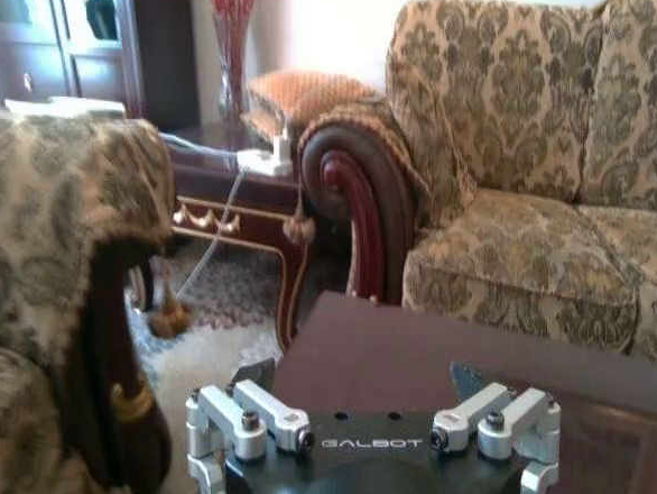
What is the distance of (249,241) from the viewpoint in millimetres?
1205

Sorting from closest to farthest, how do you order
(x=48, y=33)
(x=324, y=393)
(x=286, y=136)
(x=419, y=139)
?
1. (x=324, y=393)
2. (x=419, y=139)
3. (x=286, y=136)
4. (x=48, y=33)

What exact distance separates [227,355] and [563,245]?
108.9 centimetres

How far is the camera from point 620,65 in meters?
1.20

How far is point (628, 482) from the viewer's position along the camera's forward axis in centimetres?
32.0

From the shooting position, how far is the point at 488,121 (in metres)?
1.32

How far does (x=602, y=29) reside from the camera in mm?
1233

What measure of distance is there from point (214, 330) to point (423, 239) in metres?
0.86

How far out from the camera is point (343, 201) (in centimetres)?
100.3

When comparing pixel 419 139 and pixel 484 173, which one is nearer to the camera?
pixel 419 139

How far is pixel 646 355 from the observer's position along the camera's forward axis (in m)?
0.79

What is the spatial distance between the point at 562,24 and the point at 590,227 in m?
0.59

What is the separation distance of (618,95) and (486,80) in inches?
17.03

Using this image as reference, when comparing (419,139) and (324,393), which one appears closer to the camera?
(324,393)

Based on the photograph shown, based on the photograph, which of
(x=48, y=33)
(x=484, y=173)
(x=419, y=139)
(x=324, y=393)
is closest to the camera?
(x=324, y=393)

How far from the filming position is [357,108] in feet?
3.44

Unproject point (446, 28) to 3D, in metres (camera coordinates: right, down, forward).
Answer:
(0.445, -0.615, 1.353)

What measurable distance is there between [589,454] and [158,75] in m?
2.00

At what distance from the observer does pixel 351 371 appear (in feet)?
1.44

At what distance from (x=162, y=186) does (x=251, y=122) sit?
0.89 metres

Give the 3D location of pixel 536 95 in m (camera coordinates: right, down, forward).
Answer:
(0.747, -0.406, 1.278)

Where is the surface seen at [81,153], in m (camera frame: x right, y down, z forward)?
(-0.418, -0.119, 0.628)

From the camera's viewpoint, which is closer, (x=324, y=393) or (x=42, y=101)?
(x=324, y=393)
